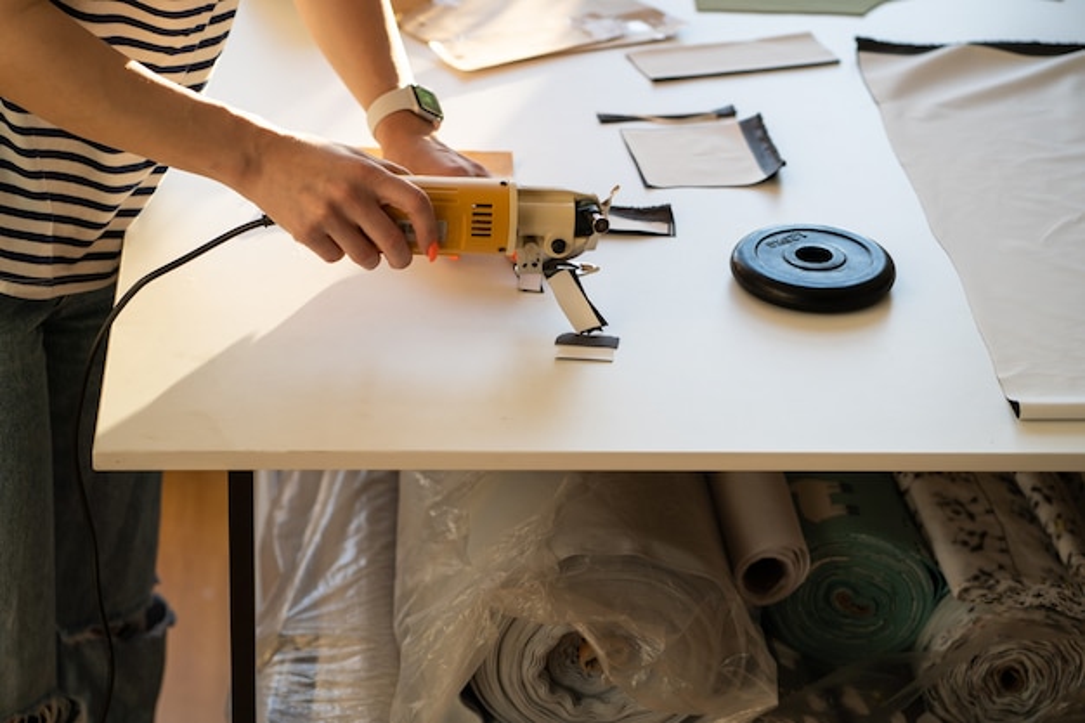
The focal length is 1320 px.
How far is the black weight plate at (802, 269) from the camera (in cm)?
129.2
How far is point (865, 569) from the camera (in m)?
1.49
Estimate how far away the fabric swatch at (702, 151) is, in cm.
152.2
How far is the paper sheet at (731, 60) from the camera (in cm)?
174.7
